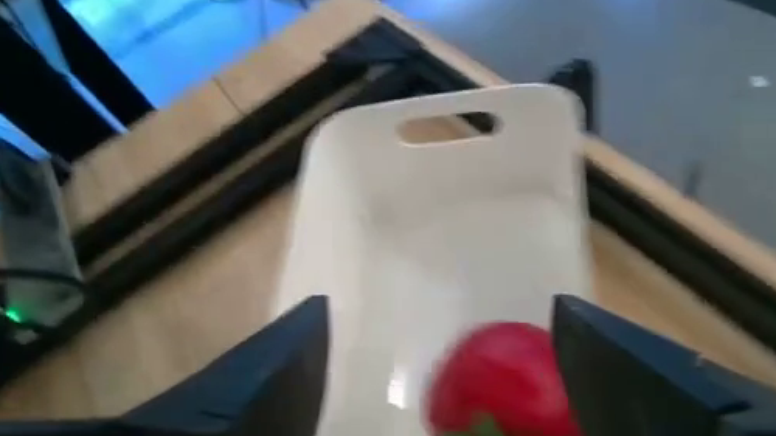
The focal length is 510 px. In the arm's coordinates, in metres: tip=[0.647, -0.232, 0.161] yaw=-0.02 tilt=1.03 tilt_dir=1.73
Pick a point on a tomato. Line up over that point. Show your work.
Tomato: pixel (503, 425)
Going straight down, the gripper lands at: (506, 428)
Error right in the picture ≈ -0.001 m
Error up in the picture ≈ 0.002 m
Picture right, in the arm's axes = (cos(yaw), sin(yaw)) = (cos(-0.02), sin(-0.02)) = (1.000, -0.020)
Picture up, in the arm's axes = (-sin(yaw), cos(yaw)) = (0.020, 1.000)
Move = error right × picture right + error up × picture up = -0.001 × (1.000, -0.020) + 0.002 × (0.020, 1.000) = (-0.001, 0.002) m
Target = tip + move = (0.647, -0.232) + (-0.001, 0.002) = (0.646, -0.230) m
Distance to move = √((-0.001)² + 0.002²) = 0.002 m
Lined up before moving (within 0.02 m)? 0.002 < 0.02, so yes
